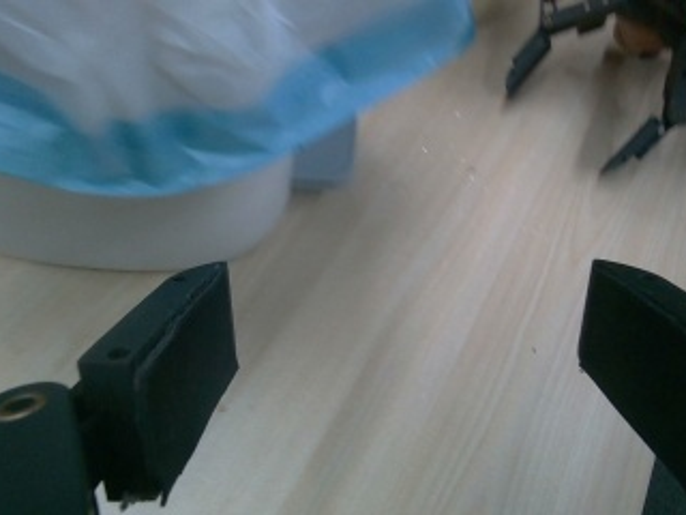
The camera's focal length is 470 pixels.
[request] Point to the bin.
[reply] (103, 222)
